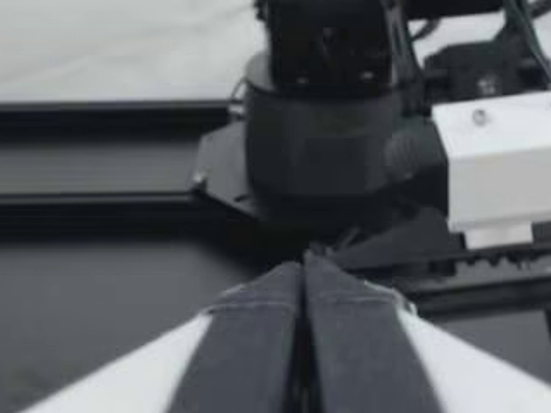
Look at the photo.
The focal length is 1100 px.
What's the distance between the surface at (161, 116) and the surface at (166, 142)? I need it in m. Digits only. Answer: 0.038
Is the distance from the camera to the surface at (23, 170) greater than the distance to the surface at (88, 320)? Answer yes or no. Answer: Yes.
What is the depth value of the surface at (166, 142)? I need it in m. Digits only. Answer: 0.889
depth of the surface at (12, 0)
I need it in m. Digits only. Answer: 0.957
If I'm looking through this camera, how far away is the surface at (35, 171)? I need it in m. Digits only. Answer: 0.853
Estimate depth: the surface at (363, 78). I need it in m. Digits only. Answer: 0.706
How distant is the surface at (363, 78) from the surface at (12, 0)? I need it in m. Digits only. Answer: 0.388
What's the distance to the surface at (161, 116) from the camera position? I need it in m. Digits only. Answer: 0.919
